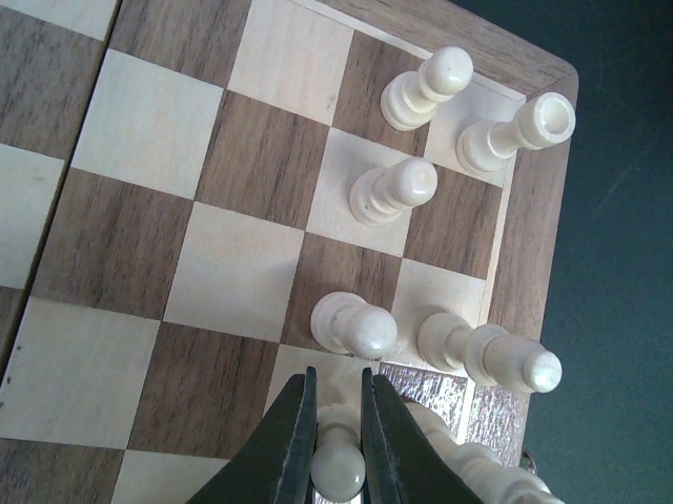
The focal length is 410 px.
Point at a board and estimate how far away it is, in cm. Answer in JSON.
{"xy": [204, 228], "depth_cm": 10.3}
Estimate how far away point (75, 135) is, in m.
0.095
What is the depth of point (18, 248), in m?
0.091
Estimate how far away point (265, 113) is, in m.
0.110
